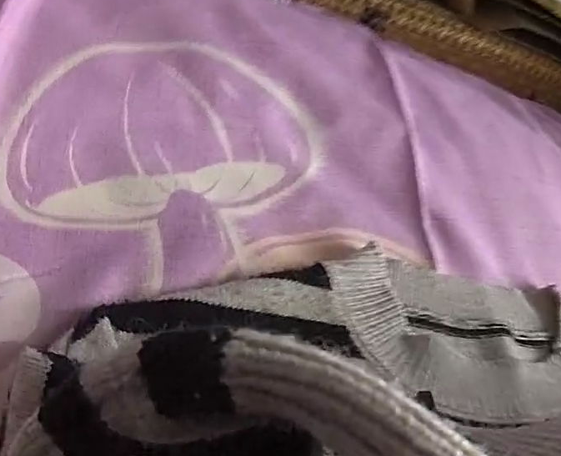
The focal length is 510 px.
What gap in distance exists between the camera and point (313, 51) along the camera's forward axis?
0.298 metres

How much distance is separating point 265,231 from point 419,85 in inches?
6.09

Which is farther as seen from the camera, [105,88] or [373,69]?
[373,69]

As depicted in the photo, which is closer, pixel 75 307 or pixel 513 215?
pixel 75 307

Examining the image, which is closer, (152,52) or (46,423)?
(46,423)

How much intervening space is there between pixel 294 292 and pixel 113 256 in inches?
2.87

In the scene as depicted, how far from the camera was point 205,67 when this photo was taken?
266 millimetres

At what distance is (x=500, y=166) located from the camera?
0.967ft

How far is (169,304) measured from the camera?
0.179 metres

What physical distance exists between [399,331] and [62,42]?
22.6 cm

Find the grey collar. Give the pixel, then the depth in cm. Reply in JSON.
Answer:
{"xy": [453, 321], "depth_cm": 22.1}

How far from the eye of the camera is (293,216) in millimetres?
237

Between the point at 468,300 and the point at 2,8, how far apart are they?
0.294 meters

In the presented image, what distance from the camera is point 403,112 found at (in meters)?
0.287

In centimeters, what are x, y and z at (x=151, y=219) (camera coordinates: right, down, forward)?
(-5.4, -0.4, 21.1)

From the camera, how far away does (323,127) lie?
0.885 ft

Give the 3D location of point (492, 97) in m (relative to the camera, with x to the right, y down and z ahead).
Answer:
(0.155, -0.102, 0.353)

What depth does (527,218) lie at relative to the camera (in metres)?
0.281
